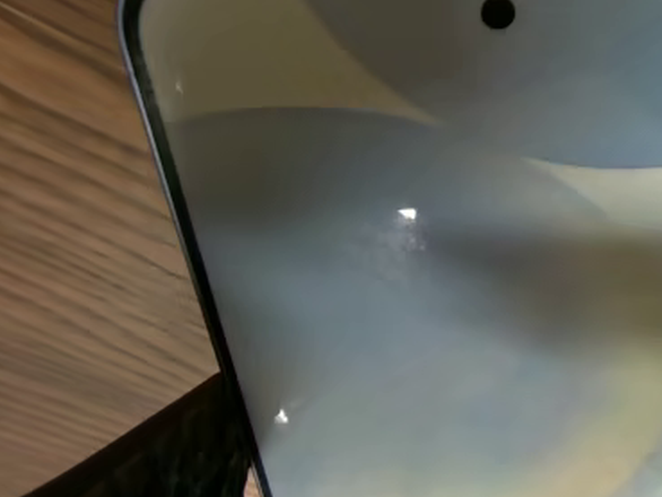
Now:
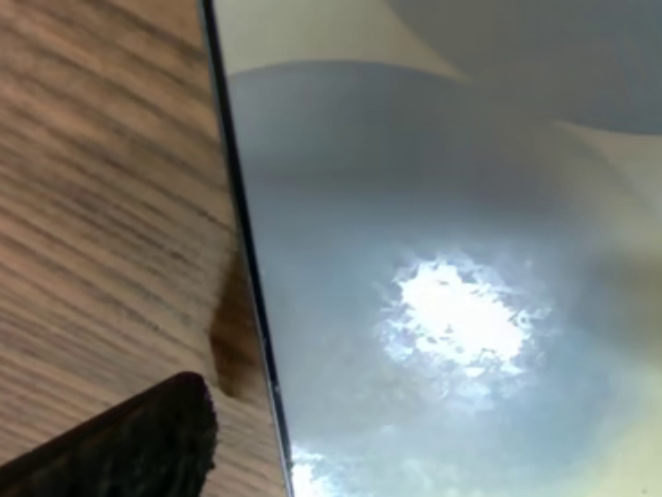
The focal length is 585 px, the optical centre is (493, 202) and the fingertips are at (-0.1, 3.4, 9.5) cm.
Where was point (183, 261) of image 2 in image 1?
[126, 291]
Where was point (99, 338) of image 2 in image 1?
[55, 350]
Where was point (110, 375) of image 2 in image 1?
[66, 379]
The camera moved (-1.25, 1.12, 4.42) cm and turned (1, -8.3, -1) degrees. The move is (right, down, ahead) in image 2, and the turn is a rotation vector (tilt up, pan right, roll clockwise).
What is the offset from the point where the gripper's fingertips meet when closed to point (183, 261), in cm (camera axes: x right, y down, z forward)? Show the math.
Same point in image 1: (126, 291)
Lens distortion: small
Without the rotation = (126, 291) rotated by (-1, 8.3, 1) degrees = (233, 289)
Disparity in x = 233 - 183 = 50 px
Pixels from centre = 233 - 493 = -260 px
Depth = (focal length * move right - pixels from centre * move ahead) / disparity = (585 * (-1.25) - (-260) * 4.42) / 50 = (-731.25 - (-1149.2)) / 50 = 417.95 / 50 = 8.4 cm
Right of the camera = (x - centre x) * depth / focal length = (183 - 493) * 8.4 / 585 = -4.5 cm
Down from the camera = (y - centre y) * depth / focal length = (261 - 202) * 8.4 / 585 = 0.8 cm
Offset = (right, down, depth) - fingertips = (-4.5, 0.8, 8.4) - (-0.1, 3.4, 9.5) = (-4.4, -2.6, -1.1) cm
Between the fingers? no
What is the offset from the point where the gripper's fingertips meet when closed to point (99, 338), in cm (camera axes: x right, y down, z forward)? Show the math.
Same point in image 1: (55, 350)
Lens distortion: small
Without the rotation = (55, 350) rotated by (-1, 8.3, 1) degrees = (171, 341)
Disparity in x = 171 - 99 = 72 px
Pixels from centre = 171 - 493 = -322 px
Depth = (focal length * move right - pixels from centre * move ahead) / disparity = (585 * (-1.25) - (-322) * 4.42) / 72 = (-731.25 - (-1423.24)) / 72 = 691.99 / 72 = 9.6 cm
Right of the camera = (x - centre x) * depth / focal length = (99 - 493) * 9.6 / 585 = -6.5 cm
Down from the camera = (y - centre y) * depth / focal length = (338 - 202) * 9.6 / 585 = 2.2 cm
Offset = (right, down, depth) - fingertips = (-6.5, 2.2, 9.6) - (-0.1, 3.4, 9.5) = (-6.4, -1.2, 0.1) cm
Between the fingers? no
